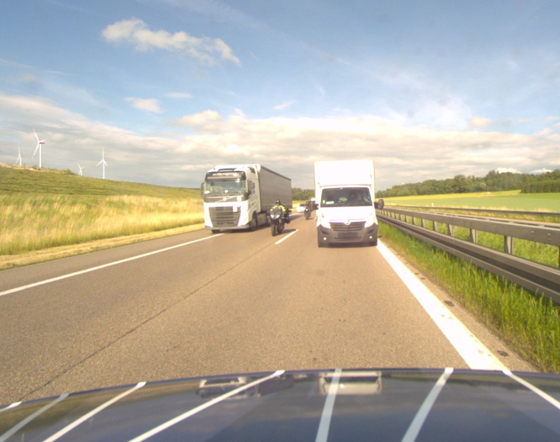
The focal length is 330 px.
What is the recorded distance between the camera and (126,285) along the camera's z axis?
790 cm

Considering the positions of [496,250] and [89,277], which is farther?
[89,277]

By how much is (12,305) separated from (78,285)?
4.53 feet

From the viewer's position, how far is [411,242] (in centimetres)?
950

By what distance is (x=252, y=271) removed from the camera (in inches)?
331

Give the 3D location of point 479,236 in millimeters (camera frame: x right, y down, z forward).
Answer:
(3407, 270, 5055)

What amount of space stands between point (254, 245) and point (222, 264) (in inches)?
154

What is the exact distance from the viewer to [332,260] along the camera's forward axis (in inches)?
363

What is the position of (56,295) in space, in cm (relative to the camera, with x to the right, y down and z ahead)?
(-425, 145, 748)

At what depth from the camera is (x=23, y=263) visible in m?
12.1

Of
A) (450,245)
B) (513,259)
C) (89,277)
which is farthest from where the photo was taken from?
(89,277)

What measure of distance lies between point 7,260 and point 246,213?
903 centimetres

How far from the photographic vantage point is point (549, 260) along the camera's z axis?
3.20 metres

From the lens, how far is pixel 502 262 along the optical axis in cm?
454

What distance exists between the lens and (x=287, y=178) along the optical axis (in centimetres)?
3096

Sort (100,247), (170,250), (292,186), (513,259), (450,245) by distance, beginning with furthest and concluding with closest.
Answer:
(292,186) → (100,247) → (170,250) → (450,245) → (513,259)

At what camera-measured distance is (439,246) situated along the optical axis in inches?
258

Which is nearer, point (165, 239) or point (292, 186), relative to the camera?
point (165, 239)

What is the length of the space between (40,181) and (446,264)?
6666 centimetres

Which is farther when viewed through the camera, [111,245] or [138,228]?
[138,228]

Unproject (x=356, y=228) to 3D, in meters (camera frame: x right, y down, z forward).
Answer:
(2.60, 0.24, 10.50)

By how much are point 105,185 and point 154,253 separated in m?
70.2

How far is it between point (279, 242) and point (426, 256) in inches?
278
